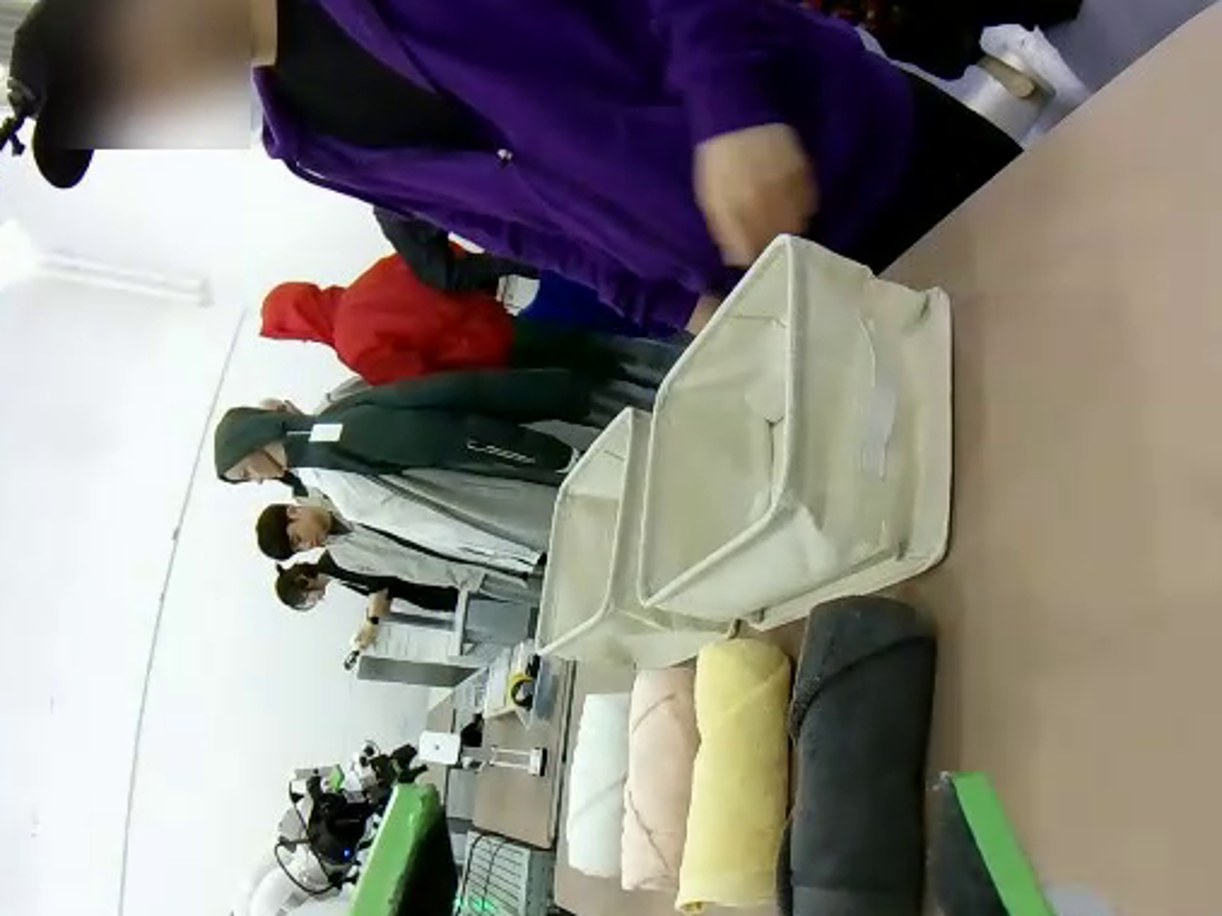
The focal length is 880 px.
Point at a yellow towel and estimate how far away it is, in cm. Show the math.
Pixel: (736, 823)
Endpoints: (727, 904), (750, 640)
Span in the image = √((750 − 727)² + (904 − 640)²) = 265 px
True span ≈ 20.8 cm
Depth = focal length × true span ÷ span in the image = 880 × 20.8 ÷ 265 = 69.1 cm
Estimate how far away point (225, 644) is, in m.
4.850
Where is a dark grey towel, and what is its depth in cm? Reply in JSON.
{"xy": [854, 847], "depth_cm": 49.2}
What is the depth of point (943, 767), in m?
0.524
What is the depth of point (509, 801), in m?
2.447
